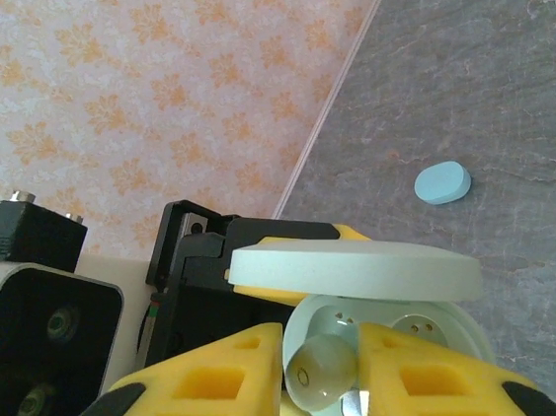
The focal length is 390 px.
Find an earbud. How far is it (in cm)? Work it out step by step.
Position in the image: (321, 372)
Edge pixels: (293, 399), (348, 344)
Size in pixels = sqrt((348 - 293)**2 + (399 - 344)**2) = 78 px
Actual size ~ 1.8 cm
Distance = focal length * actual size / size in pixels = 390 * 1.8 / 78 = 9.0 cm
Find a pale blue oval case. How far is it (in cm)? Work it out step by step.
Position in the image: (441, 183)
Edge pixels: (415, 190), (469, 176)
Size in pixels = sqrt((469 - 415)**2 + (190 - 176)**2) = 56 px
Actual size ~ 6.1 cm
Distance = focal length * actual size / size in pixels = 390 * 6.1 / 56 = 42.5 cm
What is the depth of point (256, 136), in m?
0.684
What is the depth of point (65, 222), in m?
0.109
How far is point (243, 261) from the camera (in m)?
0.082
